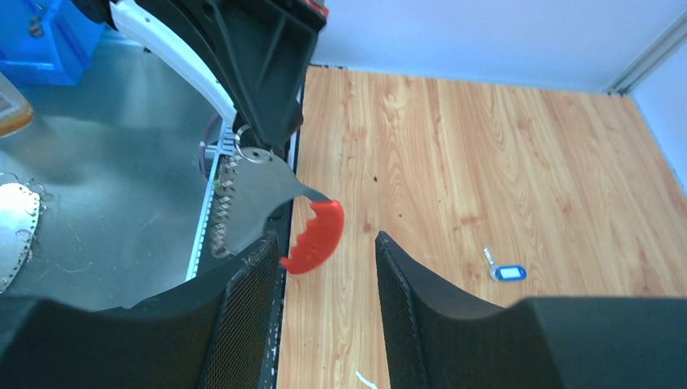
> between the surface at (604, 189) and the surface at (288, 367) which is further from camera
the surface at (604, 189)
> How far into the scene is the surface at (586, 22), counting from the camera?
667 mm
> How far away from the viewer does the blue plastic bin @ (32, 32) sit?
641 mm
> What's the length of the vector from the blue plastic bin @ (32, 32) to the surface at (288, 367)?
750 mm
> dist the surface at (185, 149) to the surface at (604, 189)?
732 mm
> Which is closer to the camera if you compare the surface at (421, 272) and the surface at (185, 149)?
the surface at (421, 272)
